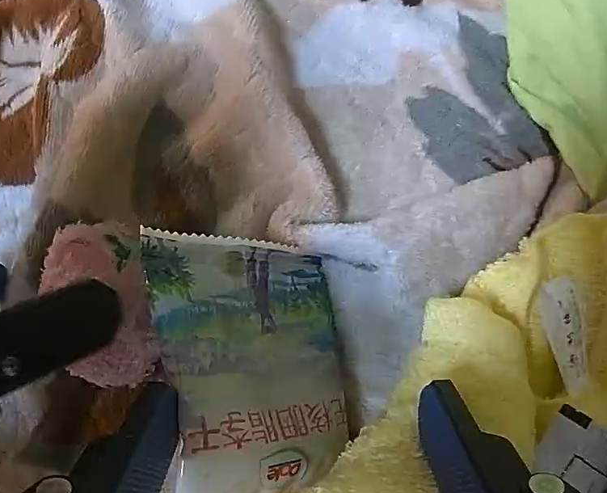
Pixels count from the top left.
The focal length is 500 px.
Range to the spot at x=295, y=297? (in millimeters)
150 mm

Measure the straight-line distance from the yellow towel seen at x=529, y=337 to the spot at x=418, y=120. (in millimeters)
90 mm

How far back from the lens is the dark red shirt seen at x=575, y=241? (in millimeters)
I can't answer that: there isn't a dark red shirt in the photo.

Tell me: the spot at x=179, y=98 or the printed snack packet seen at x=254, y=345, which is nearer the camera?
the printed snack packet seen at x=254, y=345

